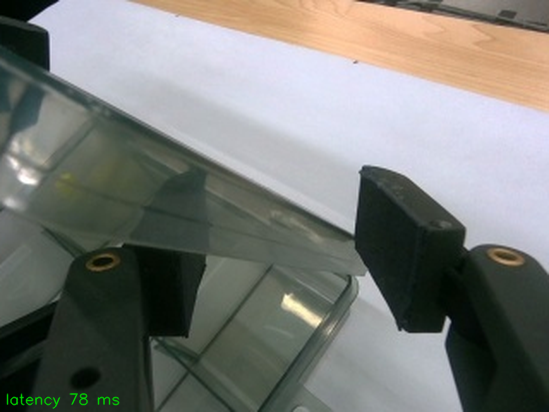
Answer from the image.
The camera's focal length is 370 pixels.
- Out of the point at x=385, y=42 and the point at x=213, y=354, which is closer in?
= point at x=213, y=354
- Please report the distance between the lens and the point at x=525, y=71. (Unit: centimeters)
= 26.6
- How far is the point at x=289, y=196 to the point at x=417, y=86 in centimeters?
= 11.6
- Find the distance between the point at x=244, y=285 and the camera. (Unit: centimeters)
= 19.3
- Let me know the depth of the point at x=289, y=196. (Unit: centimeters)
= 22.0
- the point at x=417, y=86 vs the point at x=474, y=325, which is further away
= point at x=417, y=86
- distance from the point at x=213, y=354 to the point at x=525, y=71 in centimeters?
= 27.6
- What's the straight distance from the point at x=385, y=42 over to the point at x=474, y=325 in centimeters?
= 29.5
